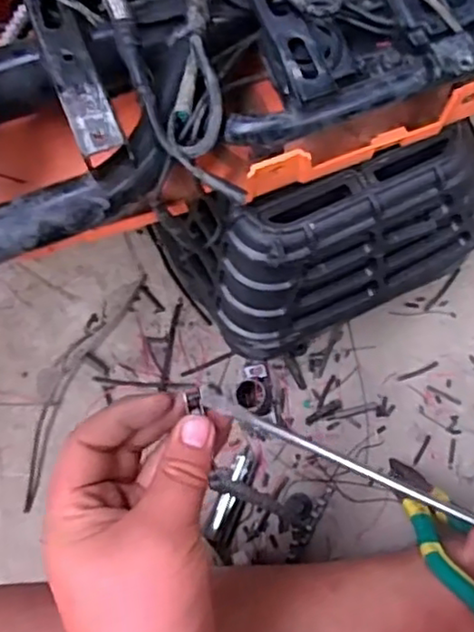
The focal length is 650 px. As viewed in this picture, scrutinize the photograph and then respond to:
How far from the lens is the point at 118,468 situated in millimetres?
326

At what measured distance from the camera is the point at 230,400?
2.049ft

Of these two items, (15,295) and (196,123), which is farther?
(15,295)

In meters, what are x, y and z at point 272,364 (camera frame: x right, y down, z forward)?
(0.036, 0.046, 0.626)

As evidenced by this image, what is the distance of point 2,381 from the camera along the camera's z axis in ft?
2.138

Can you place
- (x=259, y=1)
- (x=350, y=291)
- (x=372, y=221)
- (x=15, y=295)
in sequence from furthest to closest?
(x=15, y=295) → (x=350, y=291) → (x=372, y=221) → (x=259, y=1)

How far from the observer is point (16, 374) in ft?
2.127

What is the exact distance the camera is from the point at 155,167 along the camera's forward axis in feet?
1.289

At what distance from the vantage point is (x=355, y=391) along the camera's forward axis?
0.616m

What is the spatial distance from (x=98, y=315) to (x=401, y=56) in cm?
39.0

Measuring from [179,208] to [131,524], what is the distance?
21.1cm

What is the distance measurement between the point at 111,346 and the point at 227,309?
175 millimetres

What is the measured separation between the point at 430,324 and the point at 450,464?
136 millimetres

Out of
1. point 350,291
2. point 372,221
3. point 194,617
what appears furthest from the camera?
point 350,291

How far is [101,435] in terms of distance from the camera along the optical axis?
0.314 m

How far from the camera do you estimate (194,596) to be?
0.286m

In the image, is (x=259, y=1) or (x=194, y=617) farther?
(x=259, y=1)

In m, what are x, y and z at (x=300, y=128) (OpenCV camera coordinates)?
(0.038, -0.109, 0.375)

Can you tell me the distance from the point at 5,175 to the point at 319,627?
0.363 m

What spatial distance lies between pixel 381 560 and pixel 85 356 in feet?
1.105

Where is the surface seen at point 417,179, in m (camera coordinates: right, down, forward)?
(0.125, -0.095, 0.434)

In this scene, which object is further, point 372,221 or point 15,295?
point 15,295

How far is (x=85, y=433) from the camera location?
12.29 inches
